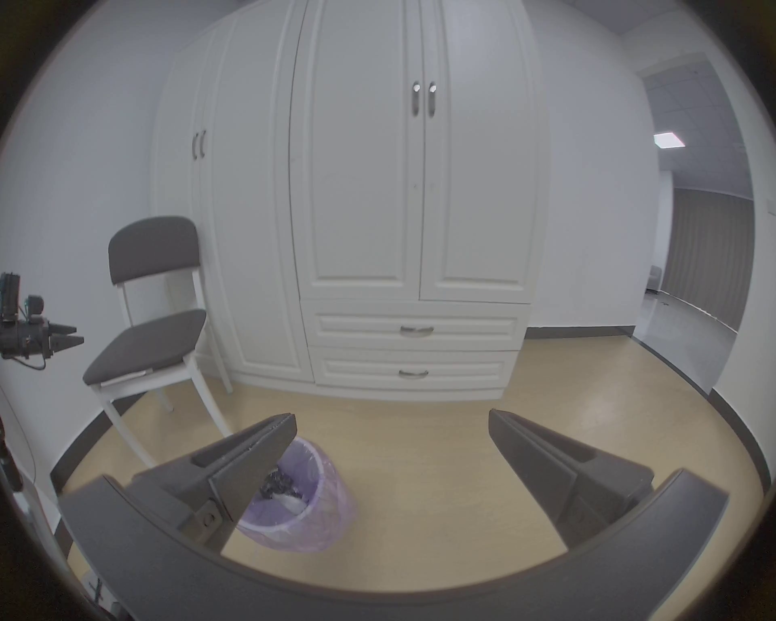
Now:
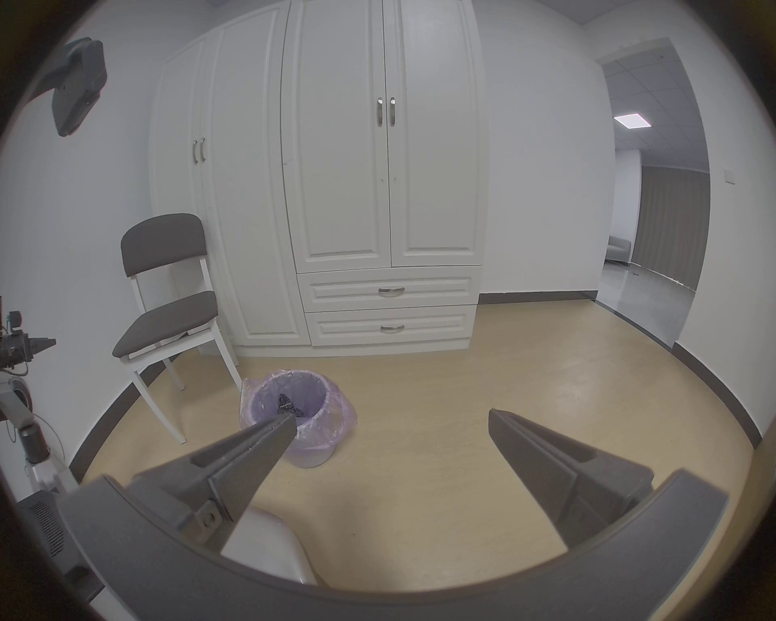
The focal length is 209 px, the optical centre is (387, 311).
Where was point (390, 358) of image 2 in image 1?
[407, 406]
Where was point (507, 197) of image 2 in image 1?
[550, 218]
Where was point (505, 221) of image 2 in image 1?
[547, 246]
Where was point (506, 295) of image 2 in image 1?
[541, 330]
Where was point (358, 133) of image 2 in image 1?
[386, 125]
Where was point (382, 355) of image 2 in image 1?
[399, 400]
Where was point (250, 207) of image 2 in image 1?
[249, 214]
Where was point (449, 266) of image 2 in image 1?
[492, 303]
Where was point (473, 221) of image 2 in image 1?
[526, 248]
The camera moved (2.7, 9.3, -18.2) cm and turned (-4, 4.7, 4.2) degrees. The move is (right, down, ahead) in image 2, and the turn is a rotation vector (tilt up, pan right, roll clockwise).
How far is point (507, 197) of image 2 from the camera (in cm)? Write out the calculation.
In image 1: (550, 218)
Lens distortion: too large to triangulate
Depth ≈ 120.9 cm
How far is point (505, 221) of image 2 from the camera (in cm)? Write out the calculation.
In image 1: (547, 246)
Lens distortion: too large to triangulate
Depth ≈ 128.3 cm
